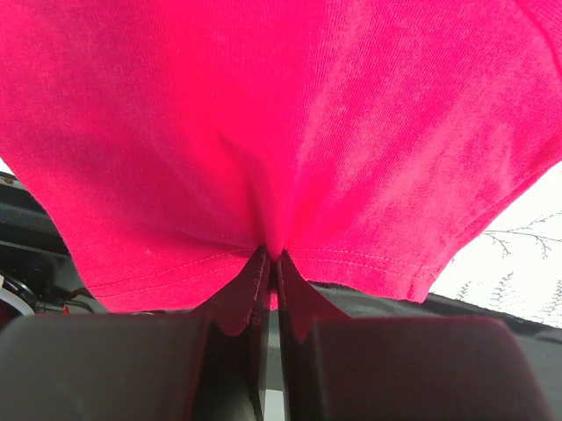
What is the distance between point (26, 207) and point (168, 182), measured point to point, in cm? 6.9 centimetres.
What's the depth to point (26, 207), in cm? 14.4 centimetres.
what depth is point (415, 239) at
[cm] 14.5 centimetres.
